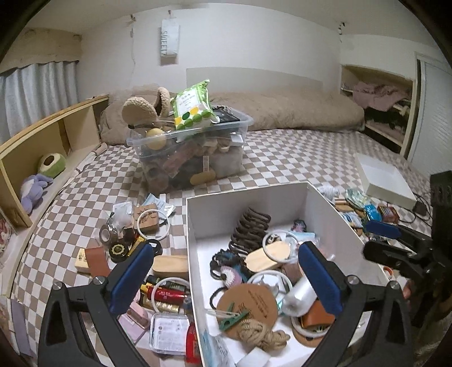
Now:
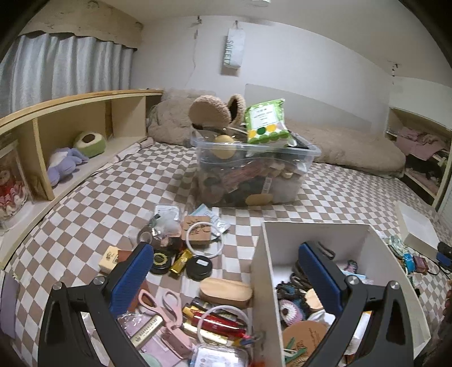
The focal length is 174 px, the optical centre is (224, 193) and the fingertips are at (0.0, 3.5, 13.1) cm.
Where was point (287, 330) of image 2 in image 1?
[226, 294]
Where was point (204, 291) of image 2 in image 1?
[153, 268]
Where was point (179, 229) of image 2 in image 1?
[132, 220]
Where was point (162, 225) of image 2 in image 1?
[116, 221]
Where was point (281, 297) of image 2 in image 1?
[221, 264]
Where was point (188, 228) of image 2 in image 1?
[138, 217]
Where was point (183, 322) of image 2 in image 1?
[141, 298]
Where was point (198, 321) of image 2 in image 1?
[151, 294]
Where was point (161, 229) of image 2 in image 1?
[116, 224]
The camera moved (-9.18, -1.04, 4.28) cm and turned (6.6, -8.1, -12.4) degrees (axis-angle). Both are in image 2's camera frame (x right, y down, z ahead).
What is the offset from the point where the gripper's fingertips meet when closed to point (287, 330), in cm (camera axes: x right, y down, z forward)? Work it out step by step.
Match in image 1: (226, 294)
Lens distortion: too large to triangulate
Estimated depth ≈ 17.9 cm
Right of the camera ≈ 9.1 cm
Down from the camera ≈ 19.6 cm
From the fingertips = (right, down, depth) - fingertips = (9.1, 19.6, 17.9) - (0.0, 3.5, 13.1) = (9.1, 16.1, 4.8) cm
Between the fingers? no
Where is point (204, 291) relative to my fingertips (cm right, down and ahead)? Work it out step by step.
Match in image 1: (153, 268)
Lens distortion: too large to triangulate
Estimated depth ≈ 24.9 cm
Right of the camera ≈ -3.3 cm
Down from the camera ≈ 15.8 cm
From the fingertips = (right, down, depth) - fingertips = (-3.3, 15.8, 24.9) - (0.0, 3.5, 13.1) = (-3.3, 12.3, 11.8) cm
Between the fingers? no
